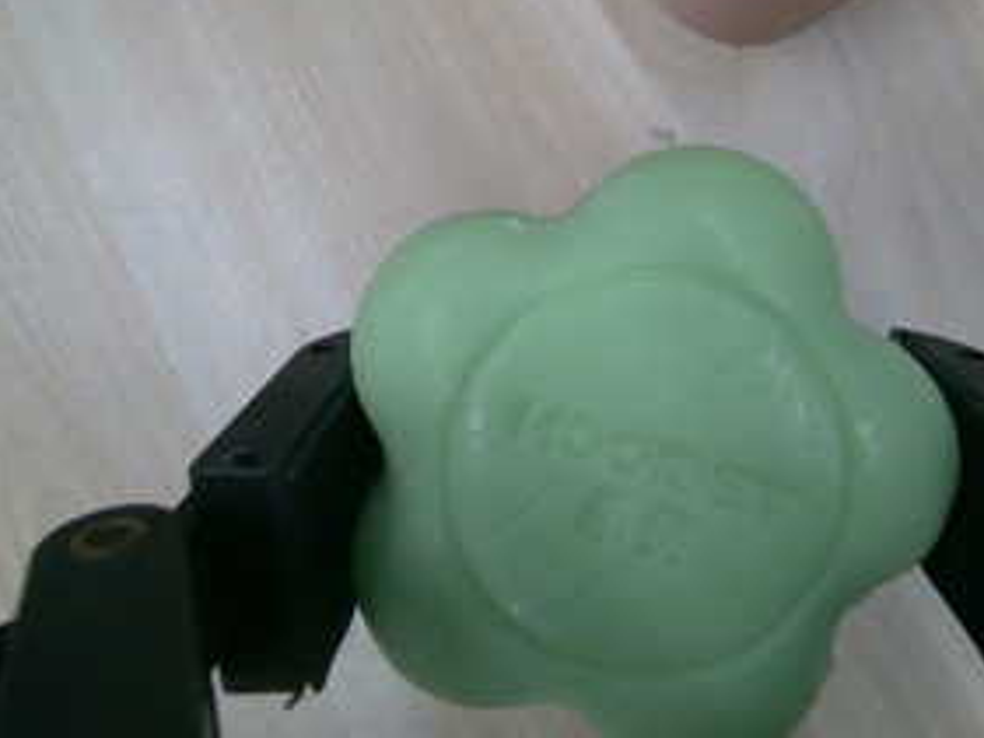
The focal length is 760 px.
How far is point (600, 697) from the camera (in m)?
0.070
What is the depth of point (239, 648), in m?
0.069
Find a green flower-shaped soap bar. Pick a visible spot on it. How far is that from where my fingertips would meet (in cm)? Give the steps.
Where the fingertips would meet: pixel (619, 362), depth ≈ 11.2 cm
Green flower-shaped soap bar: pixel (670, 449), depth ≈ 6.7 cm
Ahead = object depth − fingertip depth = 6.7 − 11.2 = -4.5 cm
Right of the fingertips ≈ 0.1 cm
Down from the fingertips ≈ 0.5 cm
Straight-line distance = √(ahead² + right² + down²) = √((-4.5)² + 0.1² + 0.5²) = 4.5 cm
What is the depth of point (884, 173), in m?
0.156
